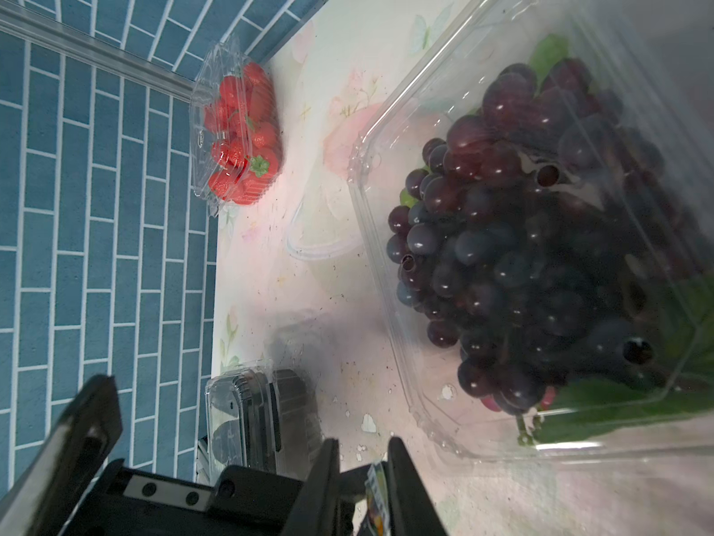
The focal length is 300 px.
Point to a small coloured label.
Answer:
[376, 483]

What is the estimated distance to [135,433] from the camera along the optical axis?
603 mm

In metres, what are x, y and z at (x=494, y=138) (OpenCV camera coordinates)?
(0.065, -0.056, 0.144)

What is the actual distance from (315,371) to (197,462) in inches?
20.52

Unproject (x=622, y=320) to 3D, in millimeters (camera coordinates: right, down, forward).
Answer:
(91, 17, 103)

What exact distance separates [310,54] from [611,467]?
48.9cm

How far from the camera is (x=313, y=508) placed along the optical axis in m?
0.07

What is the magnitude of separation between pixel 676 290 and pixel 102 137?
77.5 cm

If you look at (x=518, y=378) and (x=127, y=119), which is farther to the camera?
(x=127, y=119)

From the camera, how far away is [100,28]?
51.1 centimetres

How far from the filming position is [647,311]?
0.326 ft

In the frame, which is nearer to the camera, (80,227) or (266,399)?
(266,399)

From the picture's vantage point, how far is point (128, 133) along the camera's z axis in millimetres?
588

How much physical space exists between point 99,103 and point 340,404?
26.09 inches

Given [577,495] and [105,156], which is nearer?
[577,495]

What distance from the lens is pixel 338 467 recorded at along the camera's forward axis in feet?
0.31

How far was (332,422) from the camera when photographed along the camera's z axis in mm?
341

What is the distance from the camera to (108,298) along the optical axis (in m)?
0.57
